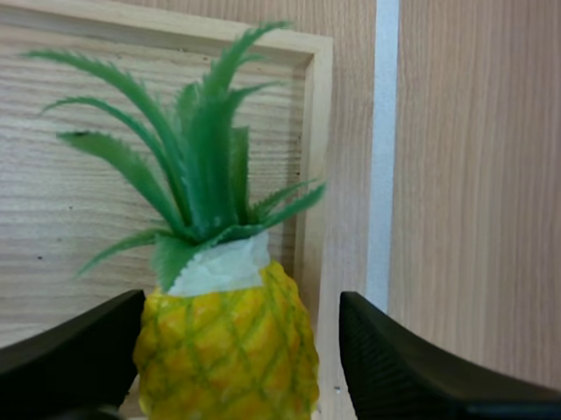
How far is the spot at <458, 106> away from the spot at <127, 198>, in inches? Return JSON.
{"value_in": 6.5}
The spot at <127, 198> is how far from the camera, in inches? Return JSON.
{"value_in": 5.4}
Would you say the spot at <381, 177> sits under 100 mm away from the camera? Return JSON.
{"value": false}
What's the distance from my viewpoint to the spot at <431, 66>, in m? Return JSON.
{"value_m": 0.171}
